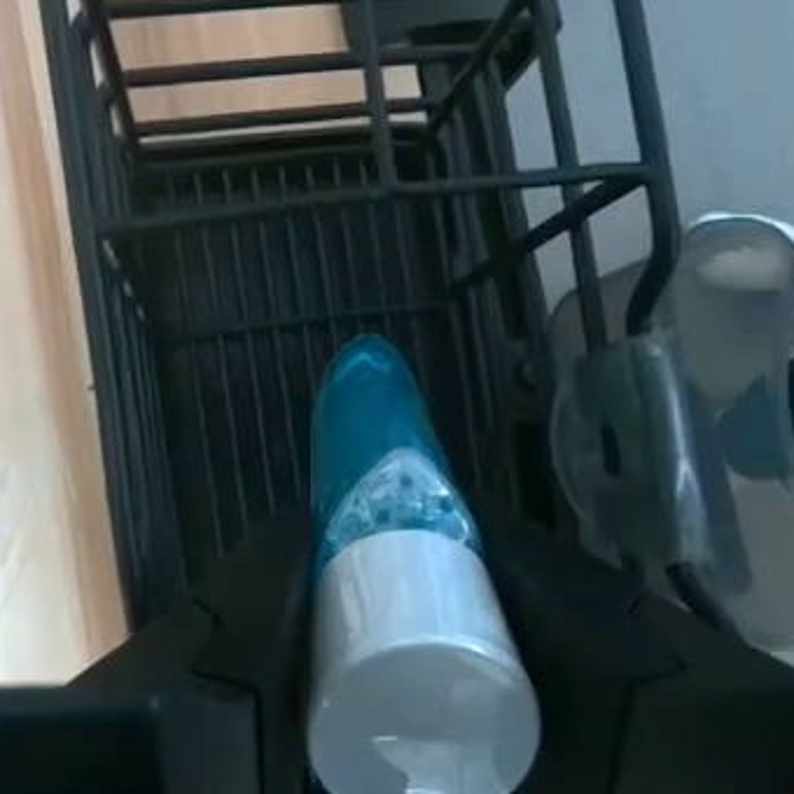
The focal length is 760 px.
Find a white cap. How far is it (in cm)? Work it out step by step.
Location: (423, 722)
Endpoints: (314, 665), (521, 665)
Apparent size = 521 - 314 = 207 px
Actual size ≈ 2.0 cm
Distance = focal length × actual size / apparent size = 760 × 2.0 / 207 = 7.3 cm
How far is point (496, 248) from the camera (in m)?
0.185
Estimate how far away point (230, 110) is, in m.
0.189
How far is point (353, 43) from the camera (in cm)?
19.1
